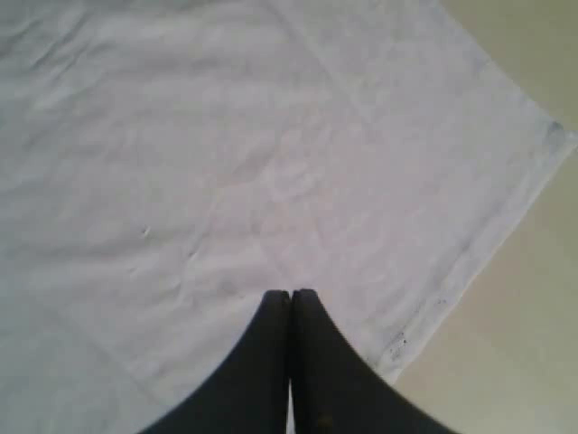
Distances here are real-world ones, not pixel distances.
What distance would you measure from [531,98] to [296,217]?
0.741 ft

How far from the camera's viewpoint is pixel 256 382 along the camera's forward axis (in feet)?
0.24

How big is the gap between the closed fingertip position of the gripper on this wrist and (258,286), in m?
0.19

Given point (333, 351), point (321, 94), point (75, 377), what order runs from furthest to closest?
point (321, 94) → point (75, 377) → point (333, 351)

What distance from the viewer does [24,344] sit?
0.27 m

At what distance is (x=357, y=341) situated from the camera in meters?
0.31

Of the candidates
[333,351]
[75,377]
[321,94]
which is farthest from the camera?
[321,94]

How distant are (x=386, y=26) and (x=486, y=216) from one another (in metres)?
0.17

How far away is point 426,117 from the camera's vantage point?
34.8 centimetres

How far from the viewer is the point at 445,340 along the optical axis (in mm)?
330

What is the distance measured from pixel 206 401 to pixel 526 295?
1.139ft

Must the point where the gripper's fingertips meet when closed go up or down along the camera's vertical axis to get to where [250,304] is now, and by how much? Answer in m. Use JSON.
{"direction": "down", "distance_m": 0.037}

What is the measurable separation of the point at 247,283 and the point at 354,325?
0.08 metres

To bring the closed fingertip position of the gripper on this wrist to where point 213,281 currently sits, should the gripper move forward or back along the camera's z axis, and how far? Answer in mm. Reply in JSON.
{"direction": "forward", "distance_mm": 178}

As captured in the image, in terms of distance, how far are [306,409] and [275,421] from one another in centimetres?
1.2

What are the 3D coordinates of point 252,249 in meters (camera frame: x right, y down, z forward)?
(-0.024, 0.034, 0.306)

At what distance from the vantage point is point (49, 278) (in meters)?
0.28

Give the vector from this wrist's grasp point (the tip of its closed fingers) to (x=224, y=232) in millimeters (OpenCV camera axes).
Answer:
(-45, -11, 183)

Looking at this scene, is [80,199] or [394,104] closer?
[80,199]

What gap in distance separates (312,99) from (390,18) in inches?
3.73

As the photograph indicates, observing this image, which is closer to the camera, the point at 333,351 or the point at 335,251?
the point at 333,351

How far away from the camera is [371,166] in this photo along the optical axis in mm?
333

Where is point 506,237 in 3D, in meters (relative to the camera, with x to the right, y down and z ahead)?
(0.172, 0.029, 0.352)

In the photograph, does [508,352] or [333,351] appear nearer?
[333,351]

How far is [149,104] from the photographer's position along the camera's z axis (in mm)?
291

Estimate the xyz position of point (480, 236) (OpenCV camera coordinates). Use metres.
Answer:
(0.149, 0.028, 0.347)

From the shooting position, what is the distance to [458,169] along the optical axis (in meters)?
0.35
